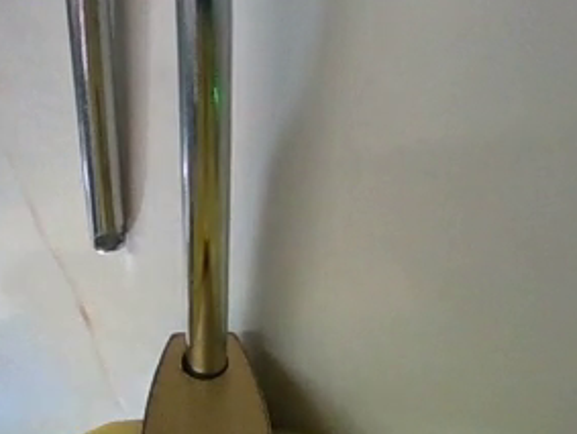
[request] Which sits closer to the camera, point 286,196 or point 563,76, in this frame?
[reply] point 563,76
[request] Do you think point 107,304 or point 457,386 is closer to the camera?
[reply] point 457,386
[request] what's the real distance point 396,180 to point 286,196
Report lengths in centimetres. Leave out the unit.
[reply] 1.2
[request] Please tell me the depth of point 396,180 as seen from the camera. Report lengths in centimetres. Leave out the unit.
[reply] 6.6
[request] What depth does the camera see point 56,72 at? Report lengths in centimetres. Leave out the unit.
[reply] 8.8
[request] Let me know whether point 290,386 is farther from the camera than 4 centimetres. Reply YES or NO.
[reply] YES
